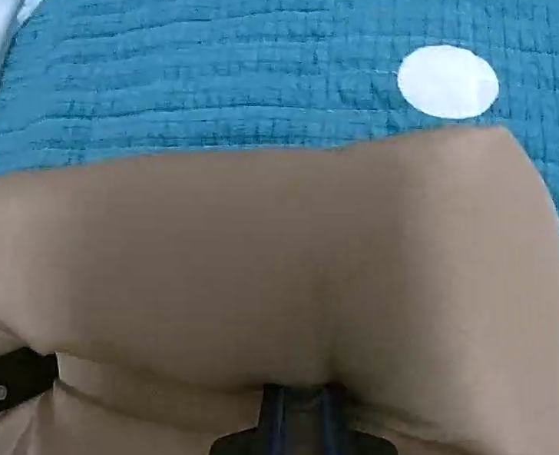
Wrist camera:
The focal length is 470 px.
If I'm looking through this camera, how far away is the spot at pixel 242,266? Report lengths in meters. Approximately 0.105 m.
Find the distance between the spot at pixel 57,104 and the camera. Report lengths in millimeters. Looks like 273 mm.
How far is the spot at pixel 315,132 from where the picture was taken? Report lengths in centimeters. I'd say 21.3 cm.
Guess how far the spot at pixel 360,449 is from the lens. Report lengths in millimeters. 85 mm.
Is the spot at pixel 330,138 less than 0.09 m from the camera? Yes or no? No.
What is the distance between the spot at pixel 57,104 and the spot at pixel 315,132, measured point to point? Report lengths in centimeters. About 17.3 cm, straight-line.
